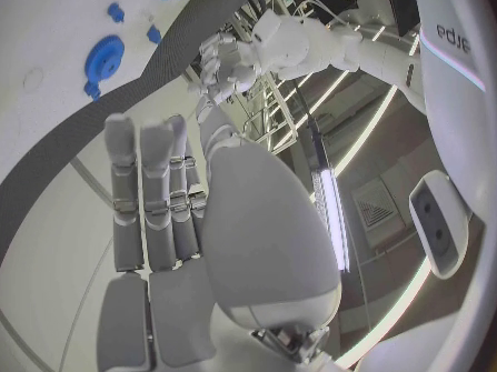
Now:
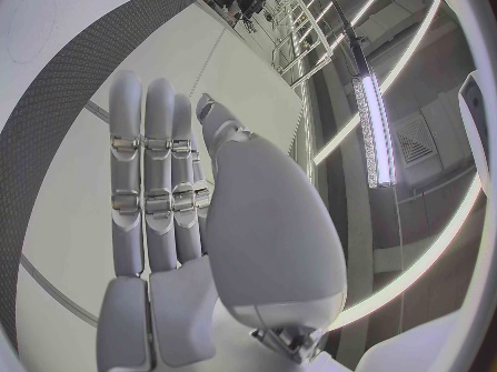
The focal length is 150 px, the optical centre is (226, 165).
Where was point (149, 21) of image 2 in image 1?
[123, 105]
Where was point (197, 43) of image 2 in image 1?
[172, 111]
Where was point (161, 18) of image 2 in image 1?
[137, 99]
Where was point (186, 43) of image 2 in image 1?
[162, 109]
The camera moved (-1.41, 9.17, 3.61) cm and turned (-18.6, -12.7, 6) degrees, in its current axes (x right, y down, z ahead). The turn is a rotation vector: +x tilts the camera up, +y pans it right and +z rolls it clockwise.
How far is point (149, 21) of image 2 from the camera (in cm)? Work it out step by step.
In image 1: (123, 105)
Lens distortion: too large to triangulate
Estimated depth ≈ 29.6 cm
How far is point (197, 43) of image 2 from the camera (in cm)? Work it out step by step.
In image 1: (172, 111)
Lens distortion: too large to triangulate
Estimated depth ≈ 104.9 cm
